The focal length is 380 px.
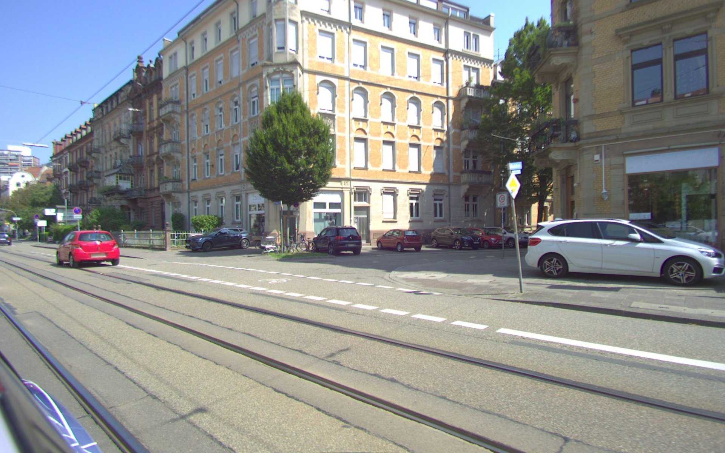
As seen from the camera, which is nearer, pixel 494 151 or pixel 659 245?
pixel 659 245

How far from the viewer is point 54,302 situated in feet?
25.3

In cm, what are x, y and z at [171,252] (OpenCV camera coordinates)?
(-1203, 174, 2451)

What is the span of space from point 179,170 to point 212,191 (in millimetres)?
6702

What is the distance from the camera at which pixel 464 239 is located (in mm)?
25952

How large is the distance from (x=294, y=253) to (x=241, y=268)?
22.2 ft

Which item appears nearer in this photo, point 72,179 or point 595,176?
point 595,176

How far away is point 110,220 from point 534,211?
42.6m

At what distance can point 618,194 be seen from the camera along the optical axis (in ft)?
44.4

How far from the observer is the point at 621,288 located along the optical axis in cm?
844

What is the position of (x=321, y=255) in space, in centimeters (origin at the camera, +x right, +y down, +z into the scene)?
(-189, 157, 2037)

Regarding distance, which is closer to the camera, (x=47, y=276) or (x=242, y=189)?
(x=47, y=276)

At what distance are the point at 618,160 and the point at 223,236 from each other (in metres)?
21.6

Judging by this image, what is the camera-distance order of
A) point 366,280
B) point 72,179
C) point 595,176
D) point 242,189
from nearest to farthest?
point 366,280 → point 595,176 → point 242,189 → point 72,179

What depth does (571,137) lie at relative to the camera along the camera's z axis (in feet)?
53.5

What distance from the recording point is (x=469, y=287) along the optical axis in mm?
9252

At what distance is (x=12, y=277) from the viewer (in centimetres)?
1234

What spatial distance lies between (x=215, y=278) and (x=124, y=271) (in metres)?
4.78

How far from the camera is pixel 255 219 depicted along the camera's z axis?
30586 mm

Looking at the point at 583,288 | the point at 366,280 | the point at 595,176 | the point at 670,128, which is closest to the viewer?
the point at 583,288

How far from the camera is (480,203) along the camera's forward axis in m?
35.0

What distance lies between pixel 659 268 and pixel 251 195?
1015 inches

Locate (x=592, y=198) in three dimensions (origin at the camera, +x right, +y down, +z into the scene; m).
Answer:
(8.79, -0.96, 14.07)
